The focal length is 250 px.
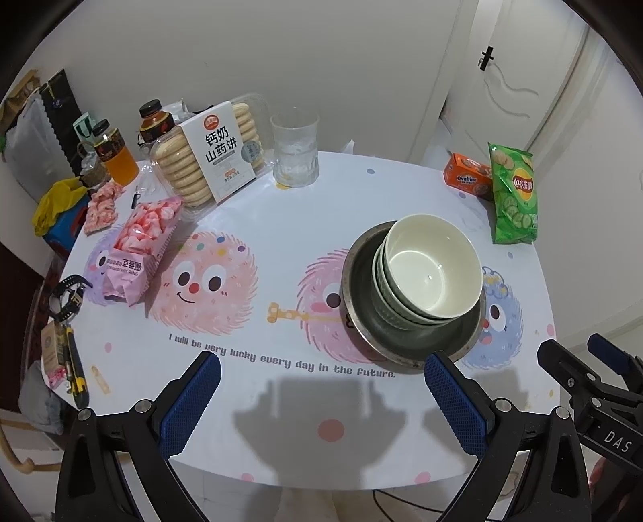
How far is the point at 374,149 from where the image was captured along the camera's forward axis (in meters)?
1.012

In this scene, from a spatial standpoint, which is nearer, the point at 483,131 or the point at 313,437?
the point at 313,437

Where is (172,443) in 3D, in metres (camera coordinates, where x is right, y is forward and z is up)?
(-0.050, 0.058, -0.053)

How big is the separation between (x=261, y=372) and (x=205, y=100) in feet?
3.569

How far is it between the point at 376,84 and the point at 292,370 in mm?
985

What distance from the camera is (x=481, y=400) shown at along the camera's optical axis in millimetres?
67

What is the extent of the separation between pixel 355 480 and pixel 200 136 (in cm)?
49.2

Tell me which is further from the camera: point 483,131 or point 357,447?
point 483,131

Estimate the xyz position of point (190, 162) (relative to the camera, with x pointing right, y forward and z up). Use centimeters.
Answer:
(-19.3, 29.3, 17.4)

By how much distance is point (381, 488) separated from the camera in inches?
8.48

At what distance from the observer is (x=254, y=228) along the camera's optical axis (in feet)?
1.162

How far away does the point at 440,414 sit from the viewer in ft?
0.841

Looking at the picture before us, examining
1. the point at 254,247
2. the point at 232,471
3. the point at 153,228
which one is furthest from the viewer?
the point at 254,247

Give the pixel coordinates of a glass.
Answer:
(295,146)

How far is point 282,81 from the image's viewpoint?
0.710 meters

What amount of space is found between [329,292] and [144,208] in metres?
0.295

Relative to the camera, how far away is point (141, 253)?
26.2 centimetres

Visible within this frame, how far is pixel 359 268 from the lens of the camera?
0.286m
